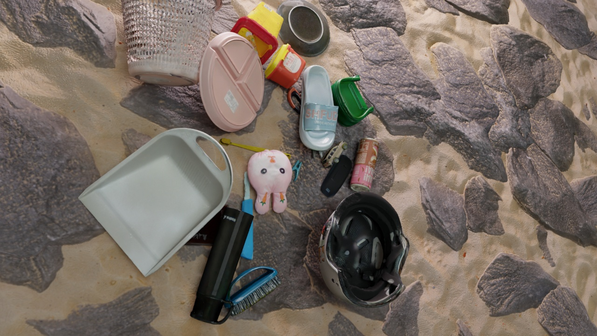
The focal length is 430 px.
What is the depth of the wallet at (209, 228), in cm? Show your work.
Edge pixels: (187, 245), (227, 205)
Physical size across the view ≈ 12.9 cm
Apparent size = √((227 - 187)² + (245 - 205)²) = 57 px
Distance = focal length · physical size / apparent size = 430 · 12.9 / 57 = 97.3 cm
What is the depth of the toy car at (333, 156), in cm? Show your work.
Edge pixels: (345, 142), (324, 167)
Physical size across the view ≈ 8.9 cm
Apparent size = √((345 - 324)² + (167 - 142)²) = 33 px
Distance = focal length · physical size / apparent size = 430 · 8.9 / 33 = 116.0 cm
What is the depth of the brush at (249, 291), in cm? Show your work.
Edge pixels: (224, 305), (276, 269)
Physical size across the view ≈ 14.3 cm
Apparent size = √((276 - 224)² + (305 - 269)²) = 63 px
Distance = focal length · physical size / apparent size = 430 · 14.3 / 63 = 97.6 cm
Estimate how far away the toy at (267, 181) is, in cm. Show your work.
Edge pixels: (265, 149), (265, 213)
Physical size across the view ≈ 15.8 cm
Apparent size = 213 - 149 = 64 px
Distance = focal length · physical size / apparent size = 430 · 15.8 / 64 = 106.2 cm
